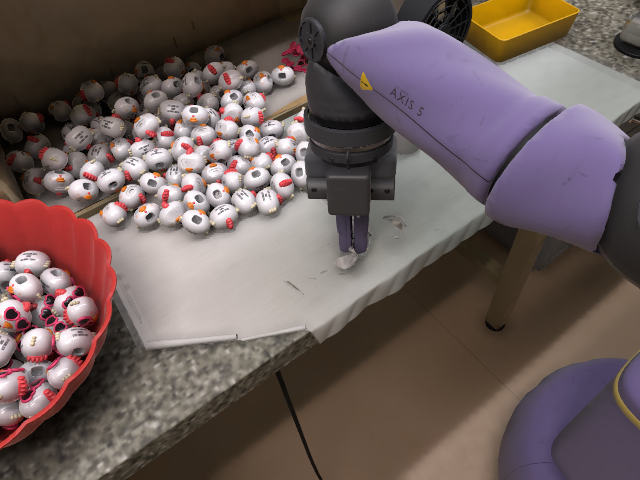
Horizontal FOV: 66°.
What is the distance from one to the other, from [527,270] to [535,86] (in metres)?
0.519

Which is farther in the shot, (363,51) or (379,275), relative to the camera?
(379,275)

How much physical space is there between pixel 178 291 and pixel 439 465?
0.813 m

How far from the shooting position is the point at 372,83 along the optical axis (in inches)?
11.10

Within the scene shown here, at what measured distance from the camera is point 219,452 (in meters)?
1.072

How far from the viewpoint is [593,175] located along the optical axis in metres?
0.210

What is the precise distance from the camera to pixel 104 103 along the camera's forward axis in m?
0.601

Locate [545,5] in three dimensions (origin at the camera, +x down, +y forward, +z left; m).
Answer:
(-0.306, 0.636, -0.294)

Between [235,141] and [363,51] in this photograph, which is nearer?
[363,51]

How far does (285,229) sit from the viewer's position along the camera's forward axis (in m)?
0.468

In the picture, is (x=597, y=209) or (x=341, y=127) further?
(x=341, y=127)

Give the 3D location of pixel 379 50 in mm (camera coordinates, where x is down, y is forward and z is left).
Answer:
(-107, 276, -34)

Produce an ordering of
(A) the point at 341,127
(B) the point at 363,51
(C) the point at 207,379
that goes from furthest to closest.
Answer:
1. (C) the point at 207,379
2. (A) the point at 341,127
3. (B) the point at 363,51

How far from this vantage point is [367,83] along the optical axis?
0.933 feet

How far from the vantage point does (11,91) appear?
1.822ft

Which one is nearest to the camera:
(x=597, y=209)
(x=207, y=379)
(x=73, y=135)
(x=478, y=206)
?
(x=597, y=209)

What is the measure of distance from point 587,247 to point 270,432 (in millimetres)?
987

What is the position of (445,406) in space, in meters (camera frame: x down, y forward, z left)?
(0.372, 1.091, -0.280)

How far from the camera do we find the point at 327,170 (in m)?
0.360

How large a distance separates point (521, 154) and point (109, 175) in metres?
0.403

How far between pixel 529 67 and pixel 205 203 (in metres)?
0.421

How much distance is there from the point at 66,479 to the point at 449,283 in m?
1.074

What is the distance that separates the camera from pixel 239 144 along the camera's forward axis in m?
0.505
